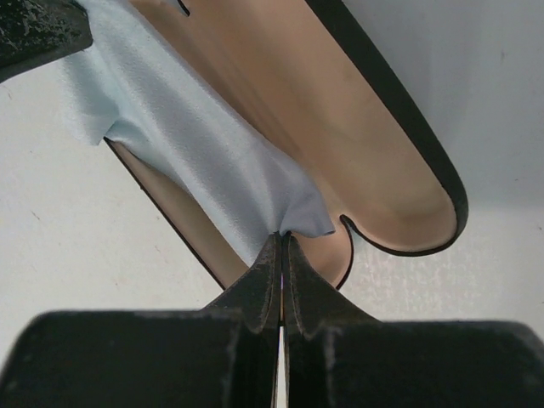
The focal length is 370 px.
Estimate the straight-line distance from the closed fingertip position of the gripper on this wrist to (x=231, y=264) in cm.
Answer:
2.6

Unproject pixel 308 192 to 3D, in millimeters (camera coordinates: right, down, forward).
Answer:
(14, -4, 143)

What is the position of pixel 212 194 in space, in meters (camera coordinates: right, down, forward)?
(-0.024, -0.004, 0.146)

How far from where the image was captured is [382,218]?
0.154 meters

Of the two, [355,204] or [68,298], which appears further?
[68,298]

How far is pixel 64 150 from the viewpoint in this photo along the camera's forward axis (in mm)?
228

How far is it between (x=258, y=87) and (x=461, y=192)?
0.095 metres

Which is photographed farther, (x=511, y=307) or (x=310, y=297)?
(x=511, y=307)

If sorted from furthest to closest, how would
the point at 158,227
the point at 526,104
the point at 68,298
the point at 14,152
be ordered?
the point at 68,298, the point at 14,152, the point at 158,227, the point at 526,104

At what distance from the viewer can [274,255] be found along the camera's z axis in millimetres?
118

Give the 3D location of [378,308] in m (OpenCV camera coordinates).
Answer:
(0.054, 0.053, 0.184)

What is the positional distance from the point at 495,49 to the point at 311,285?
111 mm

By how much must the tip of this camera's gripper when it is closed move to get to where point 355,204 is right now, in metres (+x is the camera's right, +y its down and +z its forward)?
(0.032, -0.017, 0.008)

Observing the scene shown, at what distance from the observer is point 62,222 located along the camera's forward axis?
9.93 inches

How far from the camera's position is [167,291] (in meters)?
0.237

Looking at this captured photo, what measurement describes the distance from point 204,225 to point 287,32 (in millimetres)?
86

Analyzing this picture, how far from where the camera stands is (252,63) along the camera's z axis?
0.505 feet

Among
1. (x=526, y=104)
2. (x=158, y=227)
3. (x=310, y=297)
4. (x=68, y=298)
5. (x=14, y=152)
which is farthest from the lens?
(x=68, y=298)

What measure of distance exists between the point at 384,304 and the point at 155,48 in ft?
0.502

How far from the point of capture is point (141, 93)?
0.460 feet

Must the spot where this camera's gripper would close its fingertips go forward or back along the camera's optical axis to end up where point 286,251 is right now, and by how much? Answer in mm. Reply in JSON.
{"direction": "back", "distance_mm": 26}

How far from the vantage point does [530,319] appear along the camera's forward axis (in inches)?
6.16

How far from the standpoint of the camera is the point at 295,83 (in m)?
0.150

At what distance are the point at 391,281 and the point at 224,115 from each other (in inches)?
4.35

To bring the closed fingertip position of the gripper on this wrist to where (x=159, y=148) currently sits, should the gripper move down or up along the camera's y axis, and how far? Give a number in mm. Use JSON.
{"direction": "up", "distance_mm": 39}

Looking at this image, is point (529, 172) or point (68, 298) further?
point (68, 298)

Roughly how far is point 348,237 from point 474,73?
0.085m
